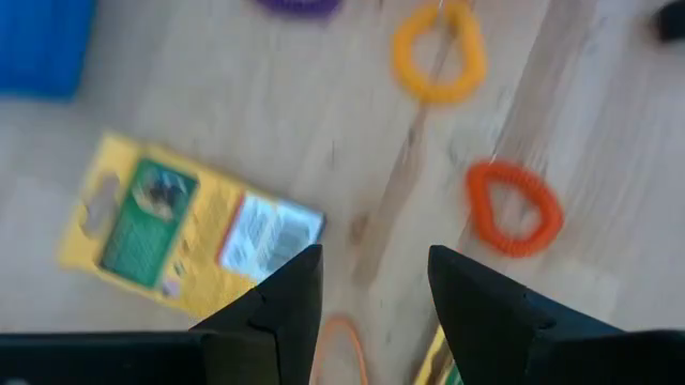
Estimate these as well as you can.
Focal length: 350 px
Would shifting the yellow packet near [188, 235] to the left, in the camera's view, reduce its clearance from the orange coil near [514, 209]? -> no
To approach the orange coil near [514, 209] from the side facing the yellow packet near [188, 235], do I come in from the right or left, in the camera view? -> left
